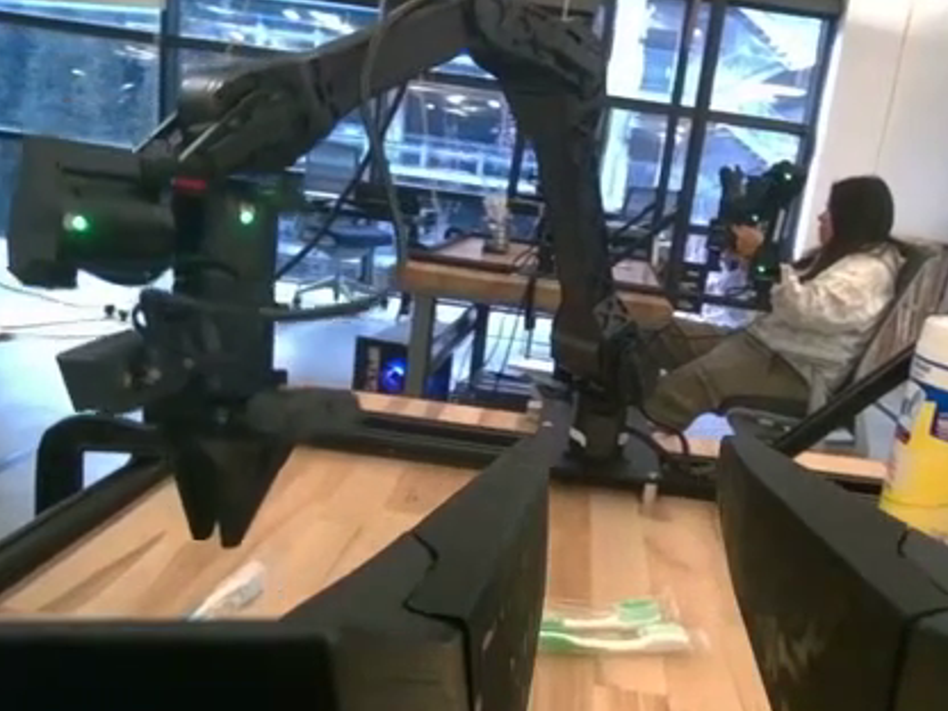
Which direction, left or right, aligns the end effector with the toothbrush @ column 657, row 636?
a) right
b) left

a)

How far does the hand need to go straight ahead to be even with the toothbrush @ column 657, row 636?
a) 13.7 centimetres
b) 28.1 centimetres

b)

